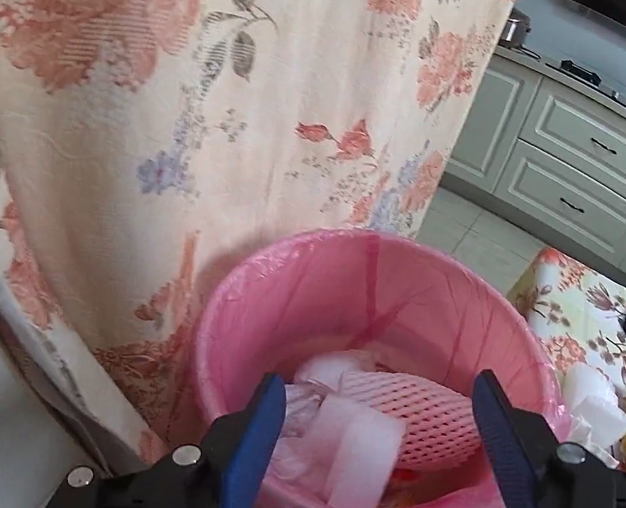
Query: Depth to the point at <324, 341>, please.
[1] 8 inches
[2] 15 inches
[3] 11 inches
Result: [2]
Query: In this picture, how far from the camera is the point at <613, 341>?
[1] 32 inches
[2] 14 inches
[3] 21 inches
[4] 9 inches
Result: [2]
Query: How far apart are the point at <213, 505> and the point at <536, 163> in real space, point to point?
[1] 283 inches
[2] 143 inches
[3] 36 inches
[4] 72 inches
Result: [4]
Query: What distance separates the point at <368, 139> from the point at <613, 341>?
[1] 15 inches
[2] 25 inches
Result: [1]
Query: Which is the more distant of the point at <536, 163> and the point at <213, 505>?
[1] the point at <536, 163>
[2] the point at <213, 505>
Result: [1]
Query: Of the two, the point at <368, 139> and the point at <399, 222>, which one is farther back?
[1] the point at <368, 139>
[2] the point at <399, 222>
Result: [2]
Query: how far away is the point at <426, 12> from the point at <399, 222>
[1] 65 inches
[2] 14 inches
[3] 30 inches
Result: [2]
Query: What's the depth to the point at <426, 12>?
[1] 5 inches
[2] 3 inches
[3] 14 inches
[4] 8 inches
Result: [3]
